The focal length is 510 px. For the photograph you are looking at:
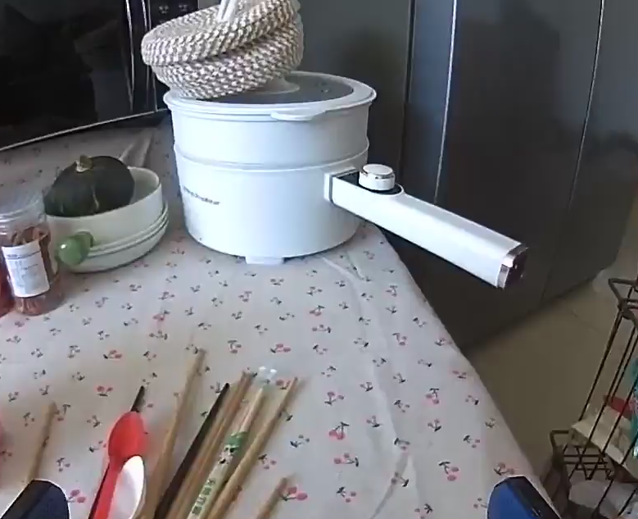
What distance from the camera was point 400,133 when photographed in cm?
66.3

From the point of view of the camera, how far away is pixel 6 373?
1.258 feet

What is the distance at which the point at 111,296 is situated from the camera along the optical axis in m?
0.49

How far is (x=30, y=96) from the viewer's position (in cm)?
58.2

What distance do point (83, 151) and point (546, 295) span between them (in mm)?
926

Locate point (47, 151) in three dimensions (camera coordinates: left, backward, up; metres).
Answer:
(0.389, -0.652, 0.171)

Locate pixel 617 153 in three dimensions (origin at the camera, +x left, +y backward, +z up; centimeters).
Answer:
(-65.4, -95.7, 25.4)

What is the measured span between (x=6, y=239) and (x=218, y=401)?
0.26 m

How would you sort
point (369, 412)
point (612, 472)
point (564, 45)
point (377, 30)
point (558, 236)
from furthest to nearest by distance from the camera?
point (558, 236) → point (564, 45) → point (377, 30) → point (612, 472) → point (369, 412)

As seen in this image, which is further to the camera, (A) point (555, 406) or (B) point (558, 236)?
(B) point (558, 236)

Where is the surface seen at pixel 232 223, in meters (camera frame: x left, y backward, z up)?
(0.091, -0.529, 0.039)

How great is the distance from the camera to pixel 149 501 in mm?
278

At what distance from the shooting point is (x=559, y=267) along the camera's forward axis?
3.247 ft

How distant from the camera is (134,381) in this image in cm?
39.0

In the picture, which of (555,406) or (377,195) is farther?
(555,406)

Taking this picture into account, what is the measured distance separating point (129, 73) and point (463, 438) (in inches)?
24.79

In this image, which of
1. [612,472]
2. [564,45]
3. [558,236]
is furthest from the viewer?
[558,236]

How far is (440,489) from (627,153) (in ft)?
3.36

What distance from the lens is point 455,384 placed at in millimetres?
403

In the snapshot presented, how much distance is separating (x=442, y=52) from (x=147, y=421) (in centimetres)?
51.5

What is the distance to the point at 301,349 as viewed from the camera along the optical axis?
0.44m

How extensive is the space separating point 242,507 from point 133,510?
0.07m

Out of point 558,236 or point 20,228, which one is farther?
point 558,236
